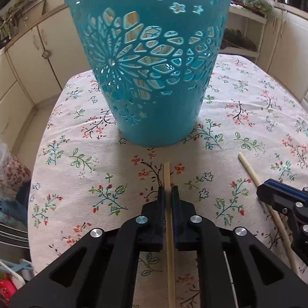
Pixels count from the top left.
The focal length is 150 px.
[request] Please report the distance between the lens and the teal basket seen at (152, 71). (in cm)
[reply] 8.0
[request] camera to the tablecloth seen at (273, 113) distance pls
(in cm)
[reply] 17.7
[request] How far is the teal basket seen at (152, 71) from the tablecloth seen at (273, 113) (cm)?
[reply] 22.4
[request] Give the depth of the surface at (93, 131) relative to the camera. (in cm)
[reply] 18.3
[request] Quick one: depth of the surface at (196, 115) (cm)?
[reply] 14.6
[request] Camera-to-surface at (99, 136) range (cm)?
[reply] 17.6
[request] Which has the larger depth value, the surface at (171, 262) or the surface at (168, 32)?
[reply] surface at (171, 262)
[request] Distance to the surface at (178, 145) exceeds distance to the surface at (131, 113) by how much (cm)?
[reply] 4.0
